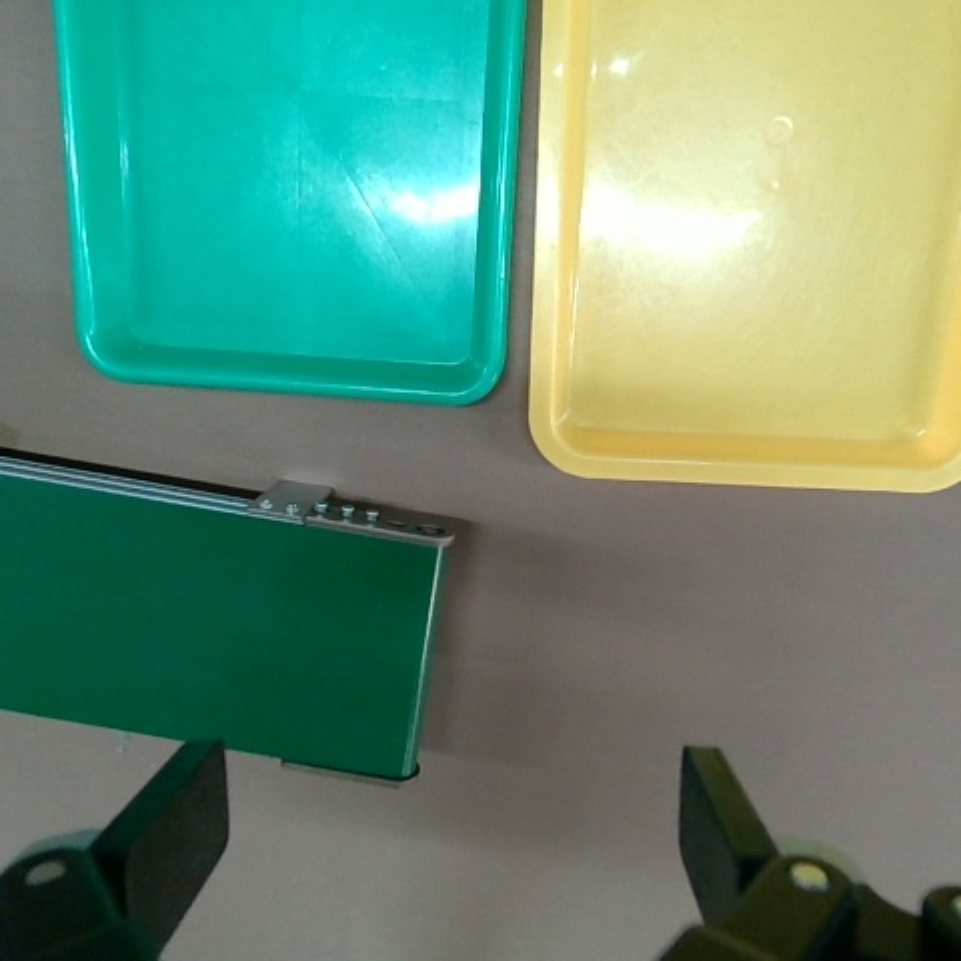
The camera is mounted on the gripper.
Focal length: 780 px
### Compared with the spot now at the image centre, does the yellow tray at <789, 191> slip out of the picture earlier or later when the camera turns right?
later

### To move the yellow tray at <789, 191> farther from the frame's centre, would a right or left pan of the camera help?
left

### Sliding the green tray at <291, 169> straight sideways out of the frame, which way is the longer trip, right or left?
right

